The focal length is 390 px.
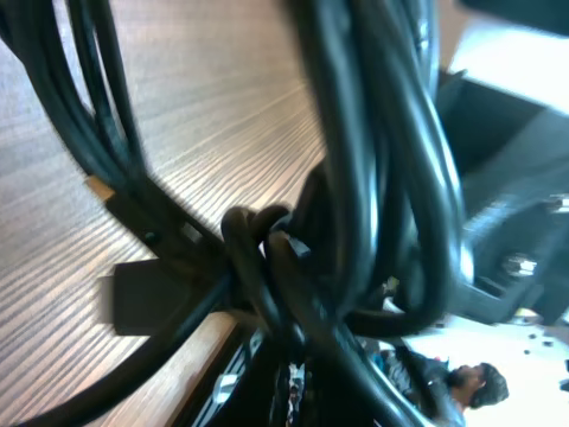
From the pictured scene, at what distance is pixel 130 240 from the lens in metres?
0.278

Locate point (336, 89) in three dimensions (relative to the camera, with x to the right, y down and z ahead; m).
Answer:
(0.009, -0.021, 0.064)

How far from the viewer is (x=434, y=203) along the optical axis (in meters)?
0.068

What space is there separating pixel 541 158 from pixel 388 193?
5.0cm

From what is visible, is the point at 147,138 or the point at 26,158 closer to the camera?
the point at 26,158

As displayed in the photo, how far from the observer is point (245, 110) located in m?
0.417

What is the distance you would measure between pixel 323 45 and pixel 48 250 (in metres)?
0.215

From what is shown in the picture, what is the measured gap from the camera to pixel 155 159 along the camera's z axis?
11.54 inches

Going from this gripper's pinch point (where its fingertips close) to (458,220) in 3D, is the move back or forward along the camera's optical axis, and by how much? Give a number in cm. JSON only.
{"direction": "back", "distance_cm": 2.5}

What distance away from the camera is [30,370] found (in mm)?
217

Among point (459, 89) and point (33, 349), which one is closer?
point (459, 89)

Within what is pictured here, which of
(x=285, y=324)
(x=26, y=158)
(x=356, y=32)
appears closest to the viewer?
(x=356, y=32)

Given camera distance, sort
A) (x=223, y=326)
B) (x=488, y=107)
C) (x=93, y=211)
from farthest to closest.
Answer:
(x=223, y=326), (x=93, y=211), (x=488, y=107)

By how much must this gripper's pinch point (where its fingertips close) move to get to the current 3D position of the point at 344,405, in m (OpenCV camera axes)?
(0.007, -0.004, -0.036)

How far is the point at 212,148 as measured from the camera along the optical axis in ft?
1.199

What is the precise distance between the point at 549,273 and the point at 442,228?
0.088 meters

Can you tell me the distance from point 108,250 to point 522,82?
0.249m

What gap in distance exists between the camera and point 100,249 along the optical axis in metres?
0.254

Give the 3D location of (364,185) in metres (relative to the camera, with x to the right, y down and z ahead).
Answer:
(0.014, -0.005, 0.069)

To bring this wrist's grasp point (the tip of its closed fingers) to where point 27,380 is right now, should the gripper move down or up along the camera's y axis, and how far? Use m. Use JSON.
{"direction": "down", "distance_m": 0.058}

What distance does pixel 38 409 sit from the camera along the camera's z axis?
22.4 cm

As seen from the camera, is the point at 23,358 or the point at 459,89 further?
the point at 23,358

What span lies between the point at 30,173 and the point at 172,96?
5.11 inches

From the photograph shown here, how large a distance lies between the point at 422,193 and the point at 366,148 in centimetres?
1.3

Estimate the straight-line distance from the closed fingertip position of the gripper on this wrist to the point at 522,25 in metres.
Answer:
0.118

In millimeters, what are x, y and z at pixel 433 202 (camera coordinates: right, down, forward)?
(27, -2, 68)

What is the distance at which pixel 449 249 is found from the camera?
0.071 metres
